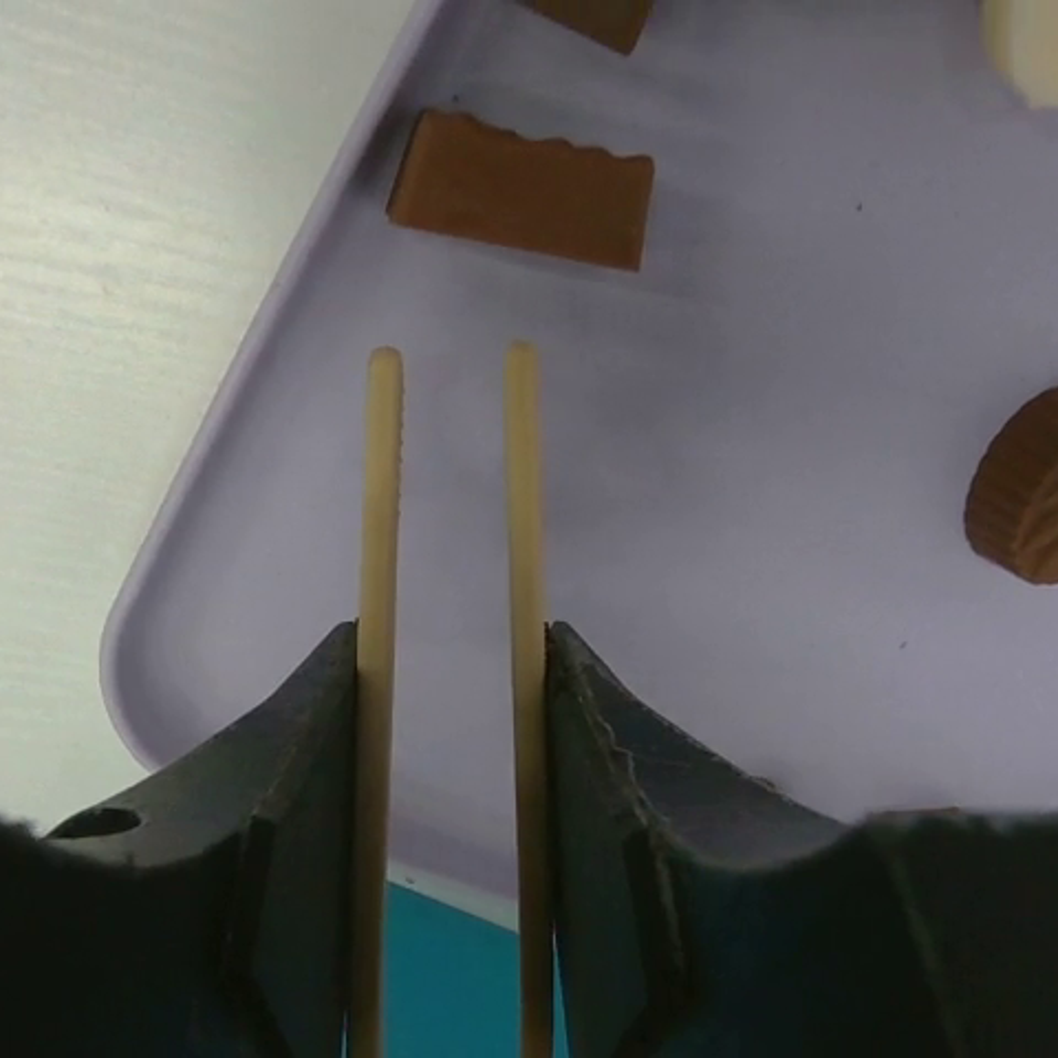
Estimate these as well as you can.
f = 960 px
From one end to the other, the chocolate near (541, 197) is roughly 0.035 m.
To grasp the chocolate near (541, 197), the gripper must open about 0.014 m.
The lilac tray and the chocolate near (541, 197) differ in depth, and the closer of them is the chocolate.
